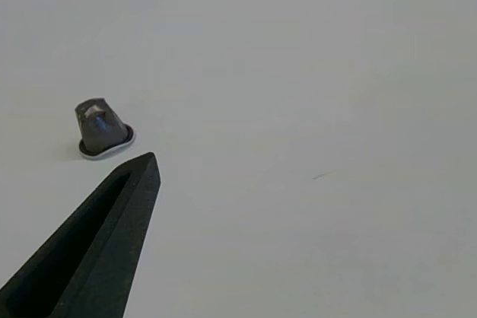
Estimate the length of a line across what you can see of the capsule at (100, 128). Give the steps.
Physical size ≈ 3.1 cm
Edge pixels: (89, 99), (110, 151)
Size in pixels = sqrt((110 - 89)^2 + (151 - 99)^2) = 56 px
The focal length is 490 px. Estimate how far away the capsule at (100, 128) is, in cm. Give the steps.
Distance from the camera = focal length * physical size / size in pixels = 490 * 3.1 / 56 = 27.1 cm
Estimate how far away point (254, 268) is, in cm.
21.7
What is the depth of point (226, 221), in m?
0.24
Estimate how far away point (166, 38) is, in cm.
42.5
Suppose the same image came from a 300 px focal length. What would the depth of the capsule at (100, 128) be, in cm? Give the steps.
Distance from the camera = focal length * physical size / size in pixels = 300 * 3.1 / 56 = 16.6 cm
